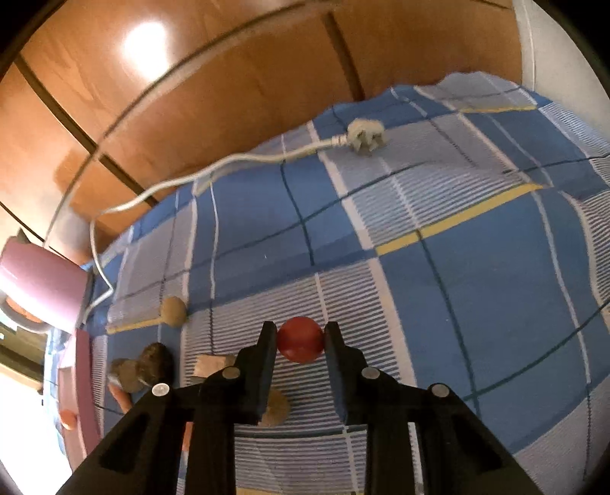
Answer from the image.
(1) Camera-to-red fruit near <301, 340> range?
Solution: 4.4 in
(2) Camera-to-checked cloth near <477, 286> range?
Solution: 4.5 in
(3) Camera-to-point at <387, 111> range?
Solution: 9.0 in
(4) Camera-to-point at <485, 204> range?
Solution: 4.4 in
